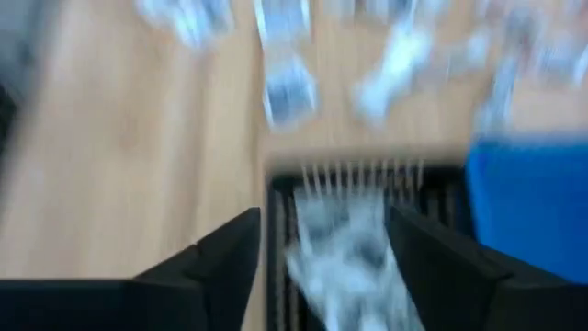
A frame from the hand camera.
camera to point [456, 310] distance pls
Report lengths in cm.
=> That's 6.8 centimeters.
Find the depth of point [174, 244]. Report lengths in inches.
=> The camera is 8.8 inches from point [174, 244].
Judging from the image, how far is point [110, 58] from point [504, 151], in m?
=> Approximately 0.330 meters.
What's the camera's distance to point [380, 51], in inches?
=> Depth: 9.6 inches.
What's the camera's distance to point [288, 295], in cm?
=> It's about 17.2 centimeters away.
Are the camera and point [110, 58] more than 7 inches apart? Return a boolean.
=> True
